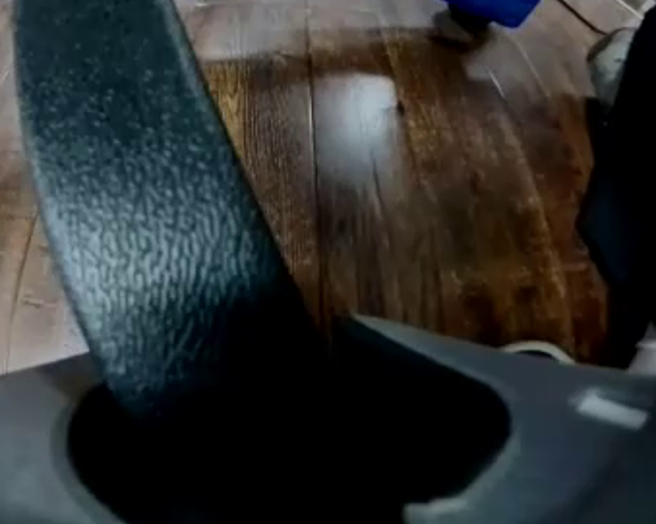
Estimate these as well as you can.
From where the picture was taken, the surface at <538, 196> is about 190 mm away.
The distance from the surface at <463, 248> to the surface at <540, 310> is 69 mm.
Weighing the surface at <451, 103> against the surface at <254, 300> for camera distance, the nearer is the surface at <254, 300>.
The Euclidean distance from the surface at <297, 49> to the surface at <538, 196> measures 207 mm.
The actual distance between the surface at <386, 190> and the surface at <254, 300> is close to 130 mm.
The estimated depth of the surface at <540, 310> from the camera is 174 mm.
